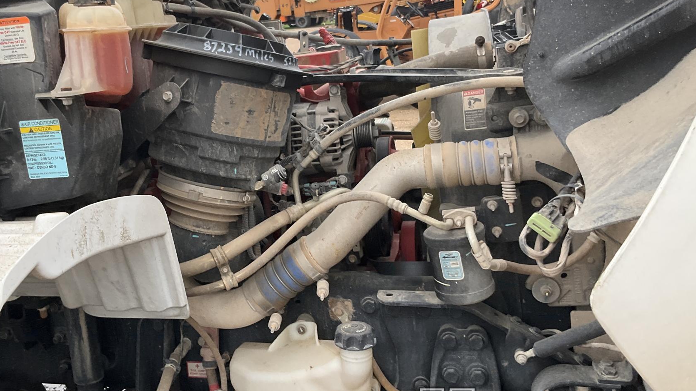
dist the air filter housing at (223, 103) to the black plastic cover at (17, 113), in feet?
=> 1.5 feet
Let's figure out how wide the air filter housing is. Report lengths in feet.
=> 1.1 feet
